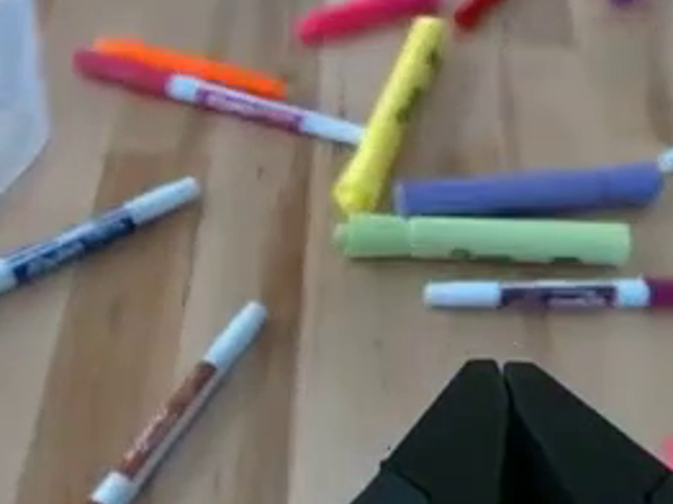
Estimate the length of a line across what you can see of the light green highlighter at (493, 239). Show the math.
Real size ~ 12.1 cm
Opposite edges: (335, 234), (630, 244)
Size in pixels = sqrt((630 - 335)**2 + (244 - 234)**2) = 295 px
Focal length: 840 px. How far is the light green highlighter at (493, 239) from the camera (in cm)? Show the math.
Distance from the camera = focal length * real size / size in pixels = 840 * 12.1 / 295 = 34.5 cm
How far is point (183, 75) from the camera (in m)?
0.375
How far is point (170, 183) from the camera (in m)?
0.351
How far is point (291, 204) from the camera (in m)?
0.353
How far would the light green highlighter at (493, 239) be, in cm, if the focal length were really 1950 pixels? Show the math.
Distance from the camera = focal length * real size / size in pixels = 1950 * 12.1 / 295 = 80.0 cm
